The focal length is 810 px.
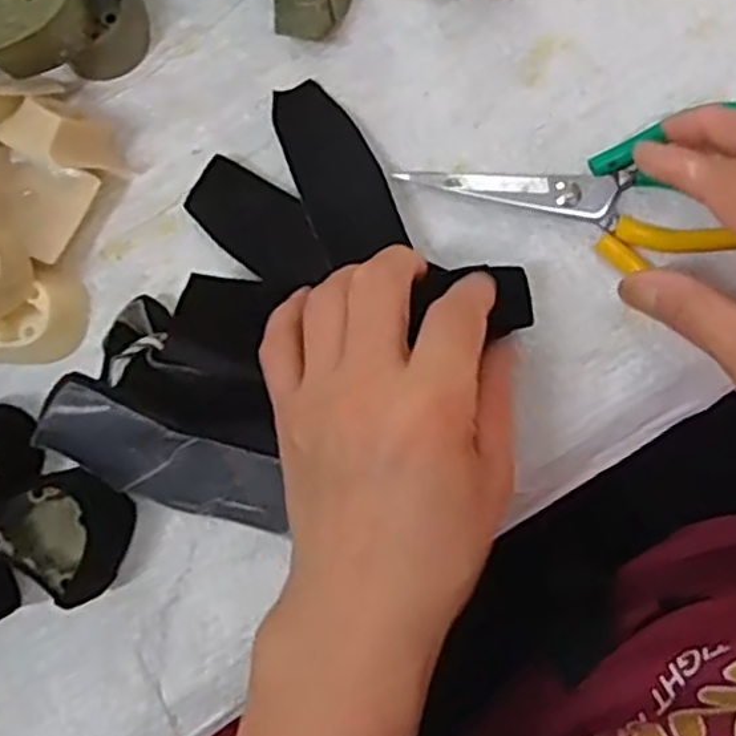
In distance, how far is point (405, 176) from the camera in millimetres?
358

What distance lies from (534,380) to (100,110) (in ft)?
0.76

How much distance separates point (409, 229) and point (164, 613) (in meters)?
0.19

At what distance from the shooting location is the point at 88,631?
36.3cm

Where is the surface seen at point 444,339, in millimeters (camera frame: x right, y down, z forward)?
(27, -11, 279)

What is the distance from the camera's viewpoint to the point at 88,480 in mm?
345

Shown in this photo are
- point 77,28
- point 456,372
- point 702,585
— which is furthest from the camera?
point 702,585

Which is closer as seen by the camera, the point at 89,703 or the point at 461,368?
the point at 461,368

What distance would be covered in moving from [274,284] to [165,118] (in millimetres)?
96

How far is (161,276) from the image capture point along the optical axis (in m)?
0.37

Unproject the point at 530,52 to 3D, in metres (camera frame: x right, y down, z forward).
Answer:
(0.076, -0.147, 0.353)

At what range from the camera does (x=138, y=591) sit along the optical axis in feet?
1.20

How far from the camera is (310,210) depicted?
13.95 inches

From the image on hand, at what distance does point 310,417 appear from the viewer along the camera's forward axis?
0.29 meters

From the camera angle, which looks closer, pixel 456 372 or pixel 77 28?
pixel 456 372

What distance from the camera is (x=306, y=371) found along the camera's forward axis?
29.2 centimetres

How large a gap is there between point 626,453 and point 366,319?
0.14 m

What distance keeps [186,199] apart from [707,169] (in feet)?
0.73

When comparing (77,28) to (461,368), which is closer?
(461,368)

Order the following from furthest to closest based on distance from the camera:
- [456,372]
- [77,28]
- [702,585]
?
1. [702,585]
2. [77,28]
3. [456,372]

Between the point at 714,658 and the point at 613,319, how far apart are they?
0.13 meters

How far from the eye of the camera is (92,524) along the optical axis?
1.124 feet

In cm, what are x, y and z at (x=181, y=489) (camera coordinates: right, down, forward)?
(-7.3, 4.6, 35.3)
